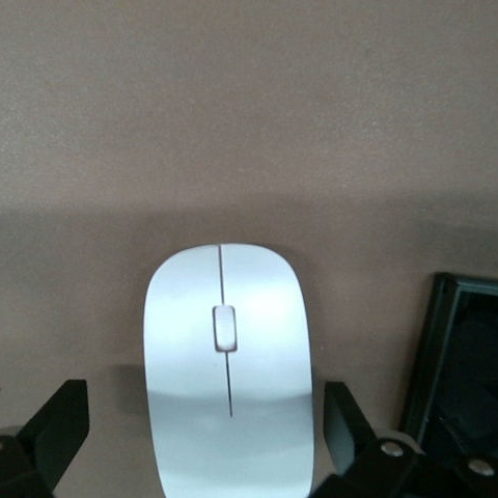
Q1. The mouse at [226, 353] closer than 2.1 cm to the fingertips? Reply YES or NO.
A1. NO.

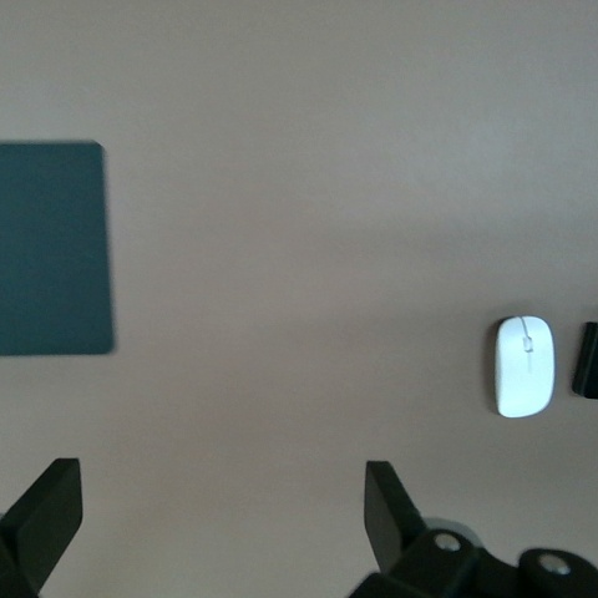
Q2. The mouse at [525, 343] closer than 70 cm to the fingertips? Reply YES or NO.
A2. YES.

